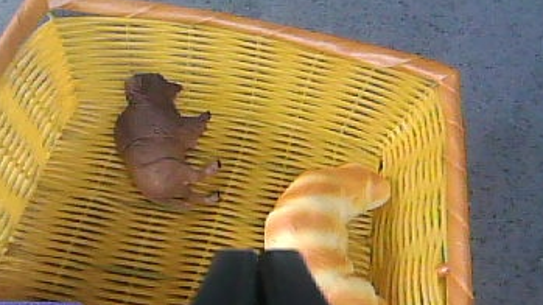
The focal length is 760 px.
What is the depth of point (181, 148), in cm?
47.9
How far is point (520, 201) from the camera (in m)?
0.53
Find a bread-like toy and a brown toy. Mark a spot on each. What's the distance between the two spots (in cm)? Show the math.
Bread-like toy: at (311, 215), depth ≈ 44.0 cm
Brown toy: at (156, 137), depth ≈ 47.3 cm
Offset across the image ≈ 10.3 cm
Depth offset = 47.3 - 44.0 = 3.3 cm
Distance = √(offset across the image² + depth offset²) = √(10.3² + 3.3²) = 10.8 cm
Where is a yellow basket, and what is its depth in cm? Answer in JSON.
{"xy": [21, 210], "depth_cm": 45.5}
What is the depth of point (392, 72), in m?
0.51
